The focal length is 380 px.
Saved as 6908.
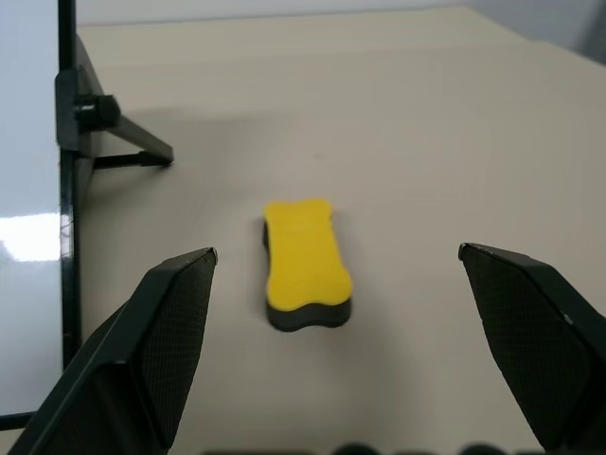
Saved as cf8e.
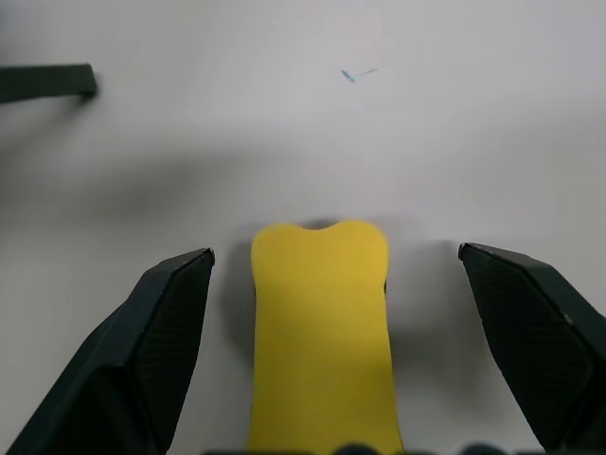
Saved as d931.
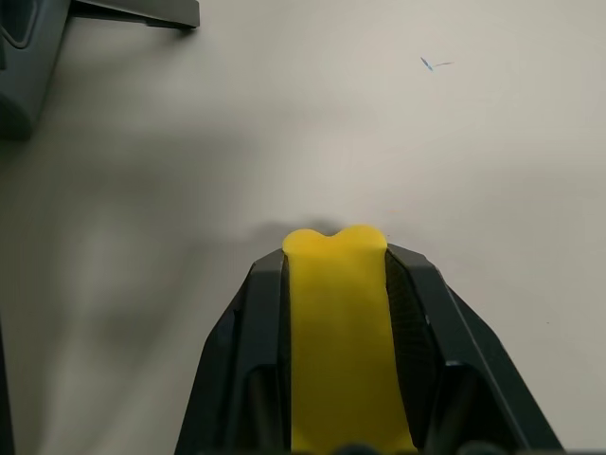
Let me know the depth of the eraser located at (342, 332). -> 8.5 cm.
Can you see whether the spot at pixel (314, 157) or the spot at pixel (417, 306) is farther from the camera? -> The spot at pixel (314, 157).
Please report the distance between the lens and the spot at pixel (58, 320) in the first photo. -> 14.4 cm.
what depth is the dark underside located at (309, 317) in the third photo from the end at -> 16.7 cm.
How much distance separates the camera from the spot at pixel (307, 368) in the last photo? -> 8.2 cm.
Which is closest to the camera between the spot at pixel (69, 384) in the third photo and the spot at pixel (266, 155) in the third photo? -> The spot at pixel (69, 384) in the third photo.
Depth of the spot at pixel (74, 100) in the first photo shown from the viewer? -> 14.4 cm.
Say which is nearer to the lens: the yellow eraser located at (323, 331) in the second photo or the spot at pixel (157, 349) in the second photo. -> The spot at pixel (157, 349) in the second photo.
